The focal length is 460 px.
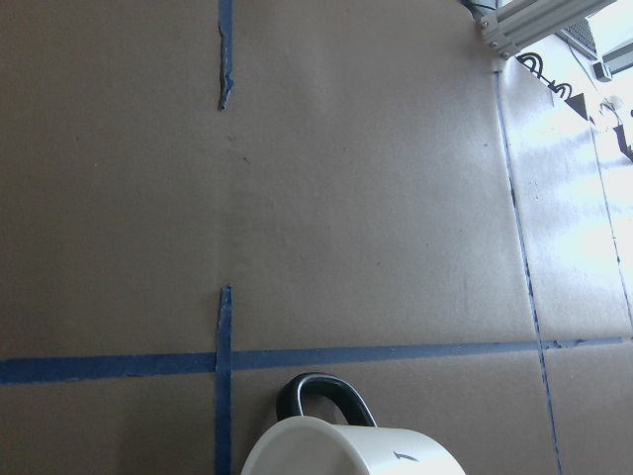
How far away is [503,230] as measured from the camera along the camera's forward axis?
0.511 meters

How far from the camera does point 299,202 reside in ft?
1.007

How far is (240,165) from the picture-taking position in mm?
281

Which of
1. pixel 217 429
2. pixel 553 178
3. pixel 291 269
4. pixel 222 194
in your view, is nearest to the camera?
pixel 217 429

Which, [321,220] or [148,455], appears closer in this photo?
[148,455]

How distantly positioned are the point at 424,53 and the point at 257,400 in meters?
0.384

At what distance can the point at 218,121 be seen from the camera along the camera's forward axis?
10.89 inches

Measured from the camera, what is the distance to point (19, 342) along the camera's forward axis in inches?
7.28

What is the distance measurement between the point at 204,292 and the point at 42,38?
0.145 metres

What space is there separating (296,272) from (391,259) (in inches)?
3.91

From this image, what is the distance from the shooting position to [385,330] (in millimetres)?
339

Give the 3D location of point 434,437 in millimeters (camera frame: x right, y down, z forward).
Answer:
(90, 152, 351)

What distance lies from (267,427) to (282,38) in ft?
0.855

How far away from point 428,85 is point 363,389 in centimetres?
31.0

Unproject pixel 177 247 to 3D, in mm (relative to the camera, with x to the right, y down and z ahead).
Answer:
(-73, 4, 241)

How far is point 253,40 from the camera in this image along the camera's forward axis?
311 mm

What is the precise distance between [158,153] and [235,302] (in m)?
0.091

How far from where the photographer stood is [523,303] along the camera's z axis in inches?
19.86

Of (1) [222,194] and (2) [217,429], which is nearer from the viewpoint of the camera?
(2) [217,429]

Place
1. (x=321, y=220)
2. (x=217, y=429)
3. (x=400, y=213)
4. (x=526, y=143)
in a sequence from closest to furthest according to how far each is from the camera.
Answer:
(x=217, y=429) → (x=321, y=220) → (x=400, y=213) → (x=526, y=143)

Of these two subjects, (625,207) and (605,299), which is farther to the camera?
(625,207)

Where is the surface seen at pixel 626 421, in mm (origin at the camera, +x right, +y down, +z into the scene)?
(445, 261, 655)

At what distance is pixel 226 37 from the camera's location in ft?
0.969
